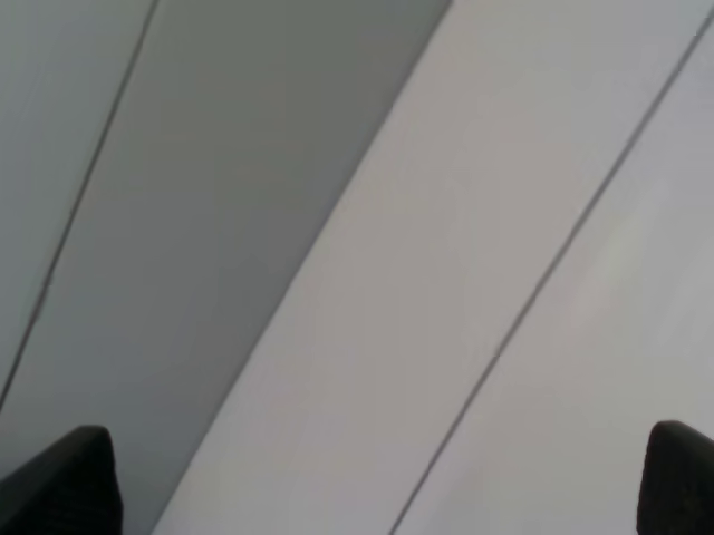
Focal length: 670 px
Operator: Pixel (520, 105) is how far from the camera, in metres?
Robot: ~0.527m
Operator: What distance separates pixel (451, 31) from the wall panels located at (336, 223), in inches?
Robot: ~8.2in
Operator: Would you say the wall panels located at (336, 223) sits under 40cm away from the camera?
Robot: No
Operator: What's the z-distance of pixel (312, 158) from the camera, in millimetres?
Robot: ~655mm
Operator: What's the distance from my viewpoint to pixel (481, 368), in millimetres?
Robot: ~489mm
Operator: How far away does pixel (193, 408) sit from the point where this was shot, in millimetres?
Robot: ~714mm
